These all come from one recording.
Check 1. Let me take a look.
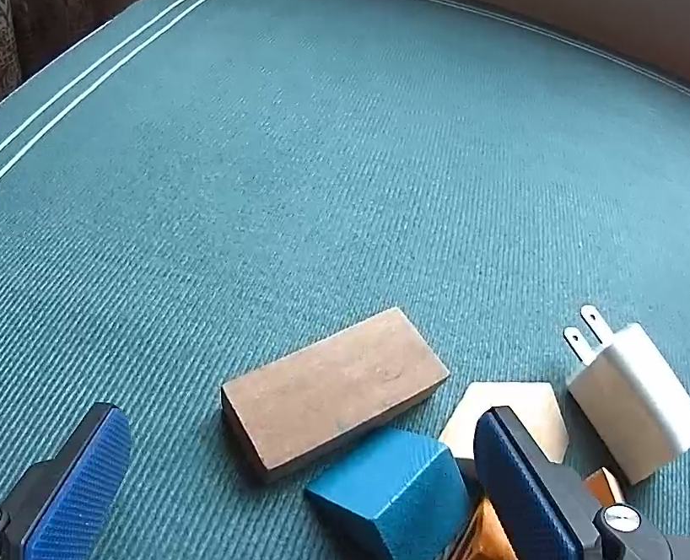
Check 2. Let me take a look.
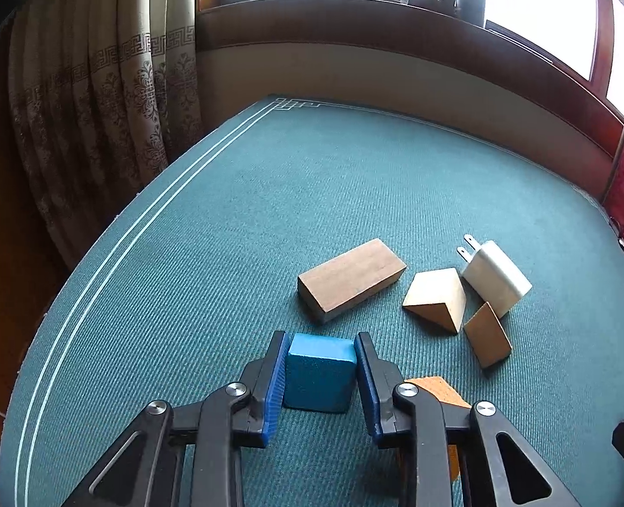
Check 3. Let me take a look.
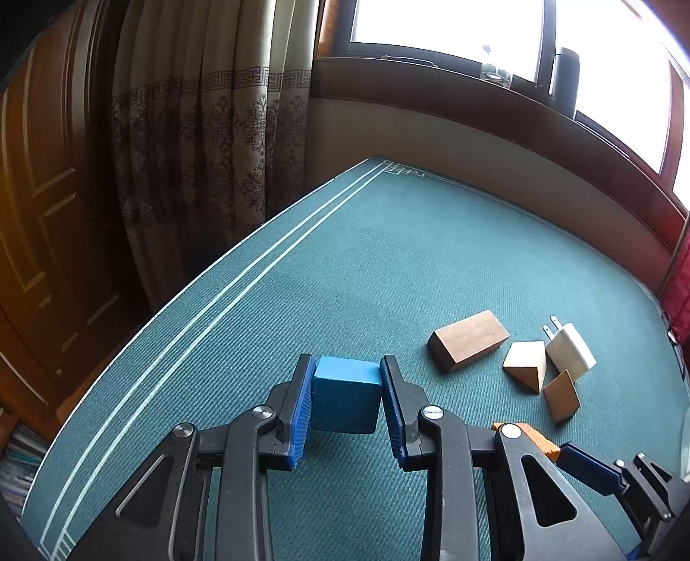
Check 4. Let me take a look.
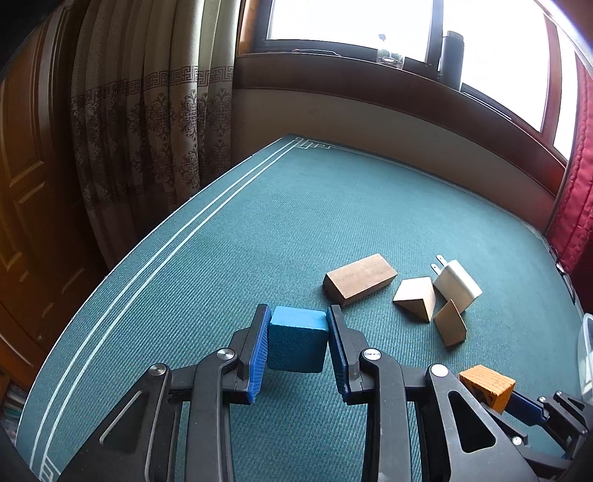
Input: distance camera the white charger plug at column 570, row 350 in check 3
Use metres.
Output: 0.148 metres, roughly.
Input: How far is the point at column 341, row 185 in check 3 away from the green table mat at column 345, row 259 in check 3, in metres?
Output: approx 0.176 metres
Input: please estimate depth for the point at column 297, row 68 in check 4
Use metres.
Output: It's about 0.455 metres away.
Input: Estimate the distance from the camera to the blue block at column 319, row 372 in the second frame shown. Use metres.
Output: Depth: 0.103 metres.
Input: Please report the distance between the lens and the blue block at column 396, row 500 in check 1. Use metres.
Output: It's 0.114 metres away.
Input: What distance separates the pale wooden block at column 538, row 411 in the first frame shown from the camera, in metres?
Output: It's 0.137 metres away.
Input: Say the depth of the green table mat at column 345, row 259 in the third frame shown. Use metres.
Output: 0.231 metres or so.
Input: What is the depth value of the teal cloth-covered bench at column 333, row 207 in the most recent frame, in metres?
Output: It's 0.275 metres away.
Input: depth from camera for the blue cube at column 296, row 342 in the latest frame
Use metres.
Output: Around 0.107 metres.
